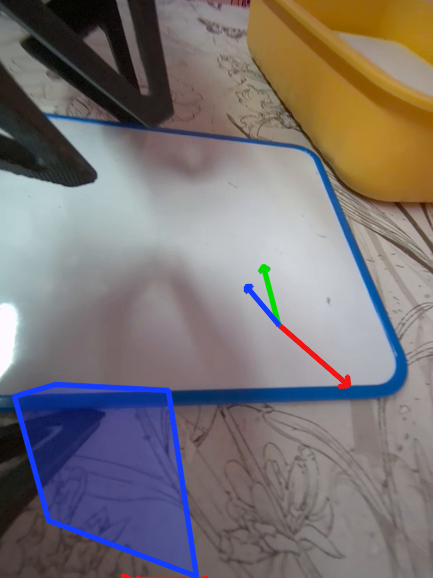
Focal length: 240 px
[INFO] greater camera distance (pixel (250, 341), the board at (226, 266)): The board at (226, 266)
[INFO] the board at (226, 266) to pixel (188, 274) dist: 2.2 cm
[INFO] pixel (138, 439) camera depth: 9.5 cm
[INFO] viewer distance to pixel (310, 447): 10.1 cm
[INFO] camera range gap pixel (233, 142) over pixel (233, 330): 9.7 cm
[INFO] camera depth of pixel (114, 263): 13.8 cm
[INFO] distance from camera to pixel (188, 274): 14.0 cm
